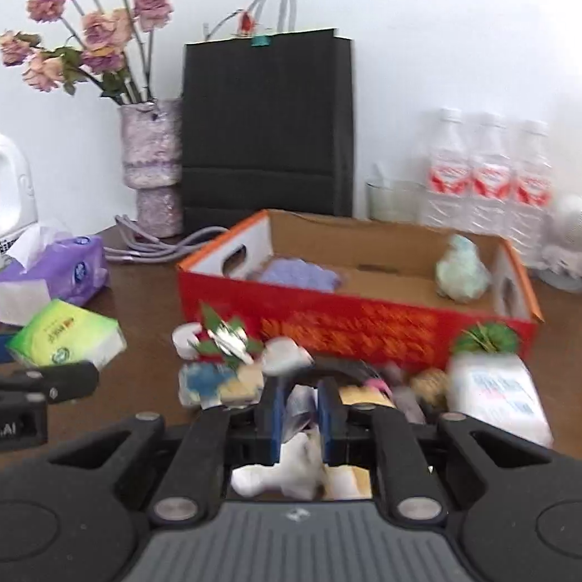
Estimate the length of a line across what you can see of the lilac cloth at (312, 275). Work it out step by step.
True span ~ 9.4 cm
Endpoints: (264, 268), (339, 279)
Apparent span = sqrt((339 - 264)**2 + (279 - 268)**2) = 76 px
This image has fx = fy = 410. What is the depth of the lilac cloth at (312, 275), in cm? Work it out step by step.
Depth = focal length * true span / apparent span = 410 * 9.4 / 76 = 50.7 cm
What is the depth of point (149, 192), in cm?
66.7
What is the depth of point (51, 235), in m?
0.45
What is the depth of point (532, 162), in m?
0.50
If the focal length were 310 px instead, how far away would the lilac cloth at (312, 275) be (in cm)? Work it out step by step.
Depth = focal length * true span / apparent span = 310 * 9.4 / 76 = 38.3 cm
